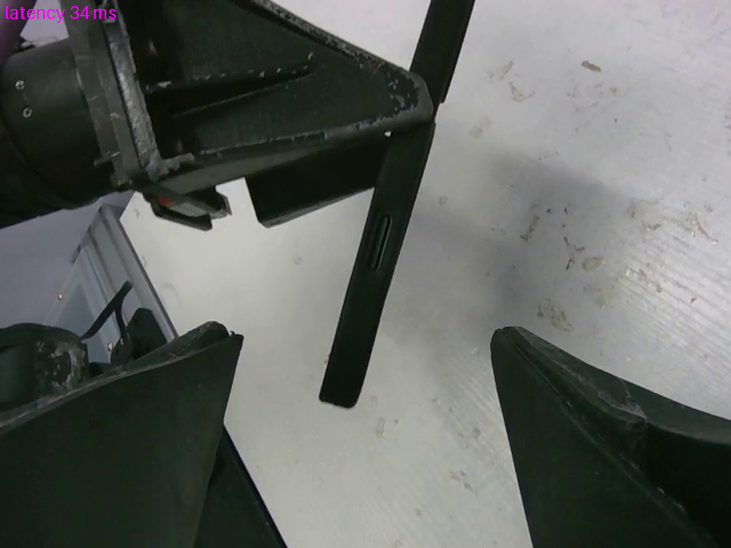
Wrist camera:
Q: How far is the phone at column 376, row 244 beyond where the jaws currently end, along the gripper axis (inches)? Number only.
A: 0.8
